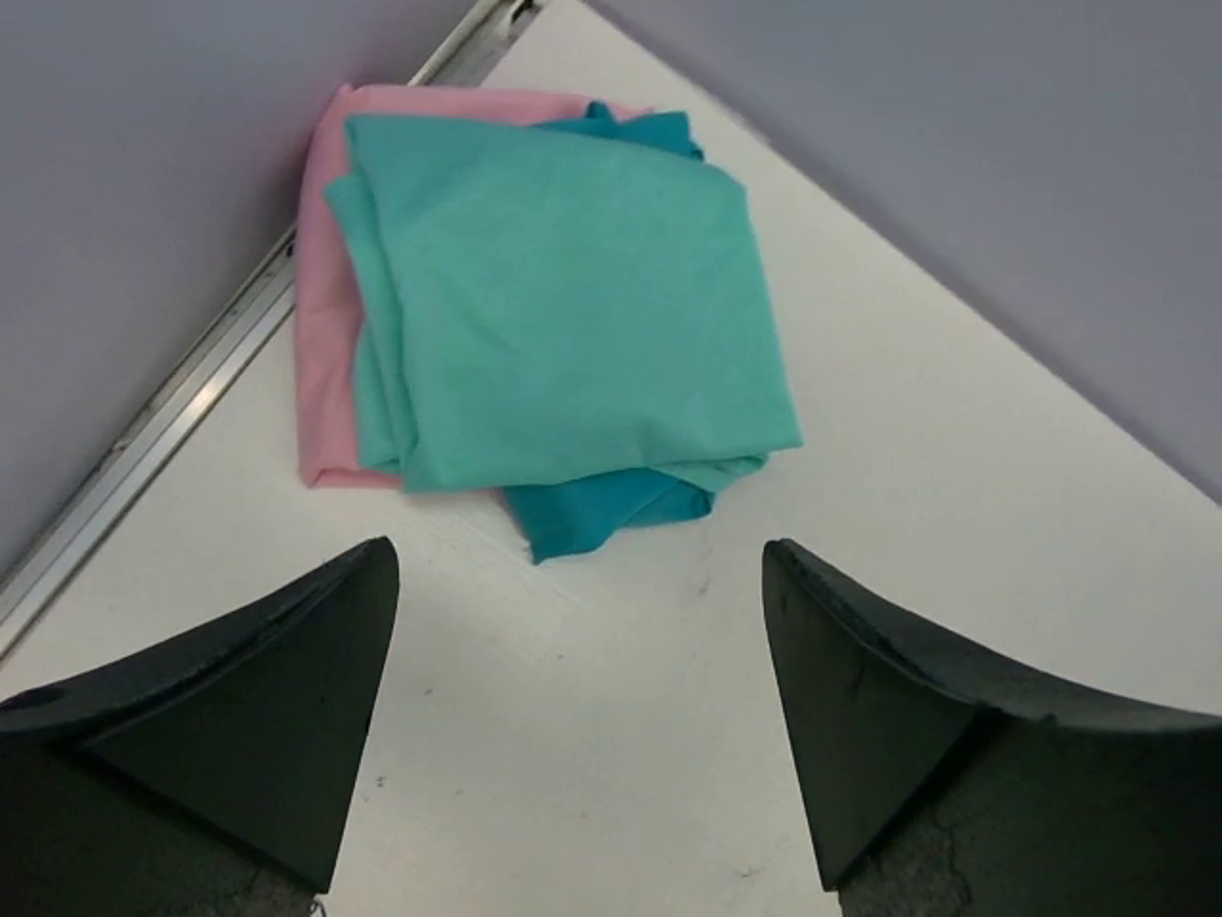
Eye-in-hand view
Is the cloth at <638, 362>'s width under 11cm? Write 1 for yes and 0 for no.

0

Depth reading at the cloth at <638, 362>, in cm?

38.1cm.

